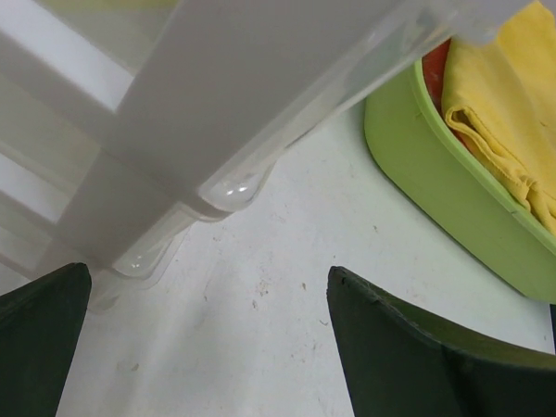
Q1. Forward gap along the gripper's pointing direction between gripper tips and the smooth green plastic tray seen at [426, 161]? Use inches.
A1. 7 in

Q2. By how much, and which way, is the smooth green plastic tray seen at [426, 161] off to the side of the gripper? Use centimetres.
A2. 18 cm to the right

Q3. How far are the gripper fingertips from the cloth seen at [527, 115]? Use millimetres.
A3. 378 mm

